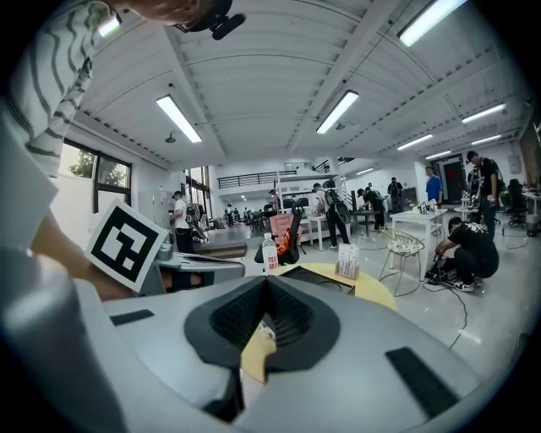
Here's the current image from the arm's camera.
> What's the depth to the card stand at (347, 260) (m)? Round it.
approximately 0.50 m
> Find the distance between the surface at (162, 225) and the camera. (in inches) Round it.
approximately 99 in
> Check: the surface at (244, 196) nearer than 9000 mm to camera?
yes
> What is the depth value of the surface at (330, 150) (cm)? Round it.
approximately 381 cm
